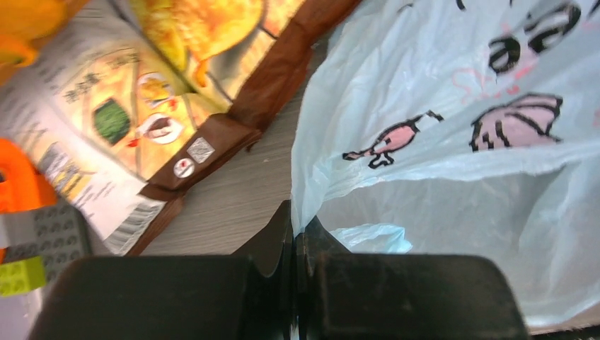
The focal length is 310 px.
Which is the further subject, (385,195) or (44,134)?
(385,195)

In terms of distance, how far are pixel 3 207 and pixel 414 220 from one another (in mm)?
405

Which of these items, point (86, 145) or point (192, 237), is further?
point (192, 237)

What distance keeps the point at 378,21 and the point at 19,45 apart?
223 mm

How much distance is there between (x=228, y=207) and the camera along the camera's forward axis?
315mm

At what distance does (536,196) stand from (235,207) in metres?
0.28

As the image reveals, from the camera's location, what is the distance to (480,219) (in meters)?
0.29

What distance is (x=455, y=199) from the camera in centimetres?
29.3

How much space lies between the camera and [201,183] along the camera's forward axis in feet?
1.04

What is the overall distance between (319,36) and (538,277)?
0.941 ft

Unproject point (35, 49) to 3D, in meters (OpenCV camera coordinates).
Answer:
(-0.144, -0.066, 0.164)

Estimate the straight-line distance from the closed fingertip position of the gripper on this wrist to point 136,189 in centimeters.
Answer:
15.2

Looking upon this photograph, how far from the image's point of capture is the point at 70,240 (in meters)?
0.31

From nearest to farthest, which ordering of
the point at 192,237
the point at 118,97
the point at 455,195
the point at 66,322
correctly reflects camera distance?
the point at 66,322
the point at 118,97
the point at 455,195
the point at 192,237

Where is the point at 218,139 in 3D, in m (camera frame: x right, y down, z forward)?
(-0.065, -0.025, 0.242)

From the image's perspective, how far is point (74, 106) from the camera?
0.698 feet

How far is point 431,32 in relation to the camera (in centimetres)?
22.6

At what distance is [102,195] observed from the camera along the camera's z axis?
0.772ft

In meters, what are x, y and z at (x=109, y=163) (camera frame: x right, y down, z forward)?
(-0.142, -0.006, 0.226)

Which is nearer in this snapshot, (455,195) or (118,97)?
(118,97)

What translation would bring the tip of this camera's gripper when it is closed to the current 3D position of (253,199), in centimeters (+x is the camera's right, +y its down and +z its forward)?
(-4.4, 1.1, 16.3)

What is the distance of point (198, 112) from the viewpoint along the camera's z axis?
236mm

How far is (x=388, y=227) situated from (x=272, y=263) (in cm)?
24.5

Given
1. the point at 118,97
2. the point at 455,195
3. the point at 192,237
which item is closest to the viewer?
the point at 118,97

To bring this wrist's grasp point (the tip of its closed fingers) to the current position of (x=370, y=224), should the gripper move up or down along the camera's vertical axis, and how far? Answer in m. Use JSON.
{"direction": "down", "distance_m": 0.034}

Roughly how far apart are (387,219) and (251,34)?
0.21 metres

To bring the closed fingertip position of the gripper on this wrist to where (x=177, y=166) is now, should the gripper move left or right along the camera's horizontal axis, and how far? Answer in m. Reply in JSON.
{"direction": "left", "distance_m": 0.095}
